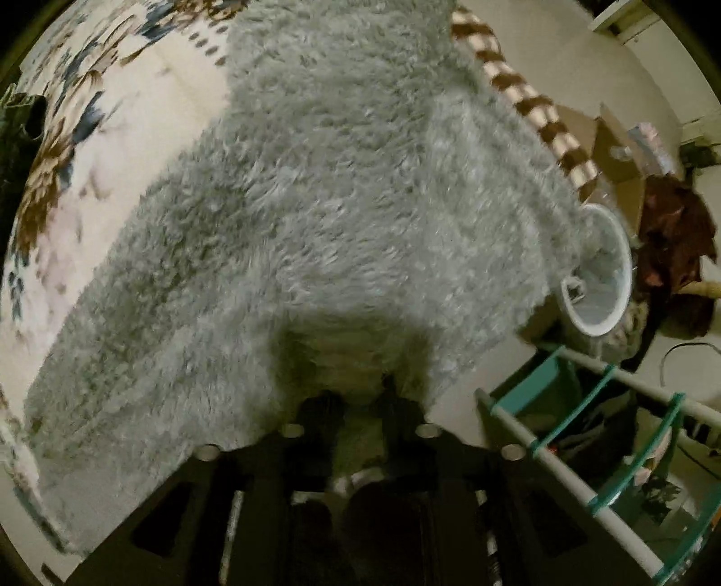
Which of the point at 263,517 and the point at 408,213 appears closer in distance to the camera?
the point at 263,517

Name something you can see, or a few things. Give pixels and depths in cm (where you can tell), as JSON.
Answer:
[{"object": "white bucket", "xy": [599, 280]}, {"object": "pants", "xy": [338, 189], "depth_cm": 14.5}]

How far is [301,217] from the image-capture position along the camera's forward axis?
0.484 ft

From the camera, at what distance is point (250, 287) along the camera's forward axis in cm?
15.1

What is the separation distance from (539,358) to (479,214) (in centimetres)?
92.9

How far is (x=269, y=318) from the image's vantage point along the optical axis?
15.2 cm

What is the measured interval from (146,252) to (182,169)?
6.0 centimetres

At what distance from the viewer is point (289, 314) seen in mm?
151

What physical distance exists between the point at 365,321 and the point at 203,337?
100 mm

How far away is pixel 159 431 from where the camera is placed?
0.151 meters

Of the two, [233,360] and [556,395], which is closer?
[233,360]

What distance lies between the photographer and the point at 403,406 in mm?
94

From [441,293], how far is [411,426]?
9.0 cm

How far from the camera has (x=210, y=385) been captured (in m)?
0.153

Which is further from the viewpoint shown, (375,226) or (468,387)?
(468,387)

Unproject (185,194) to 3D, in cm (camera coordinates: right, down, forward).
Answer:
(-11.2, -7.1, 14.0)

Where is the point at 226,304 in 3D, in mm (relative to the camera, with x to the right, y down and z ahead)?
(-80, 0, 151)

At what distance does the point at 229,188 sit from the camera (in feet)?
0.464
